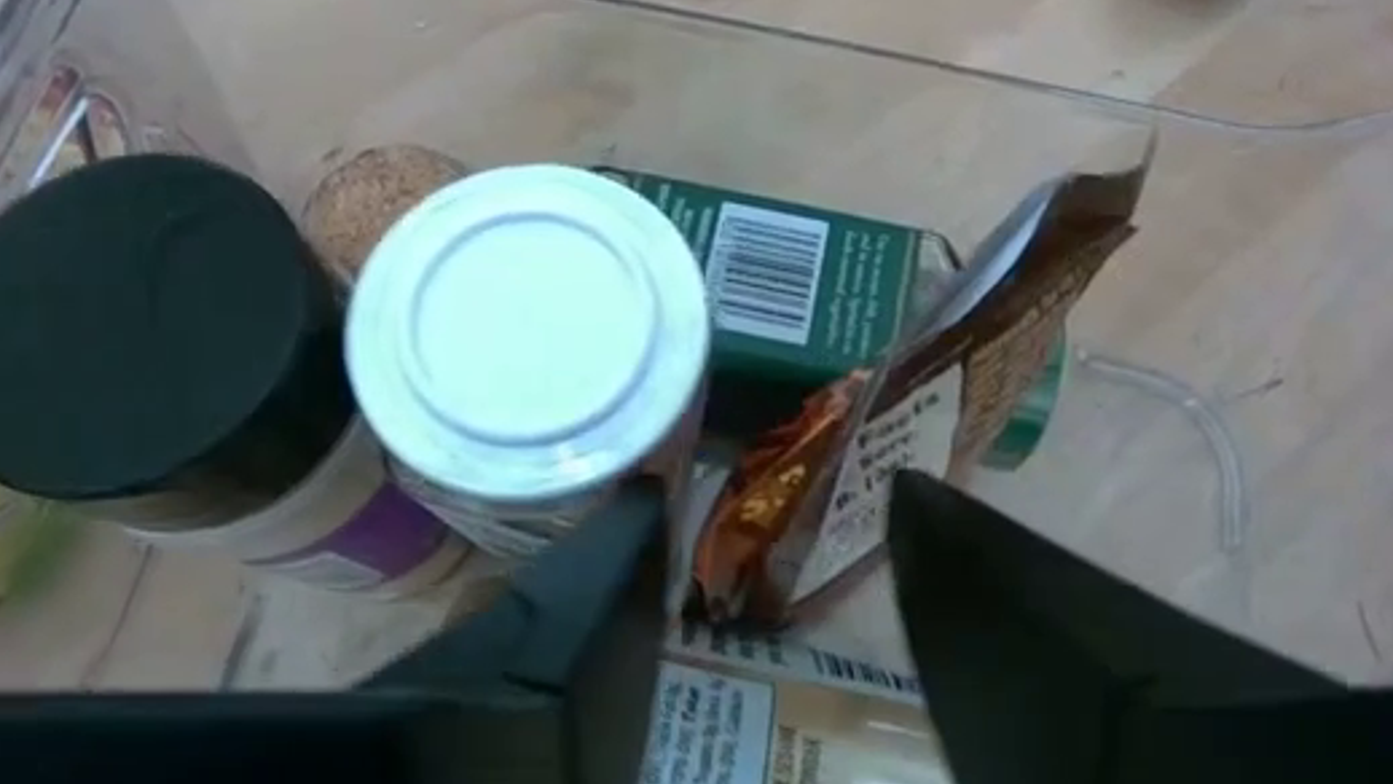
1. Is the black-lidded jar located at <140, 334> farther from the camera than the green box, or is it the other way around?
the green box
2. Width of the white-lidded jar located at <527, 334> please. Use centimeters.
4.7 cm
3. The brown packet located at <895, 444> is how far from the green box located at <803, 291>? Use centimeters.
6.3 cm
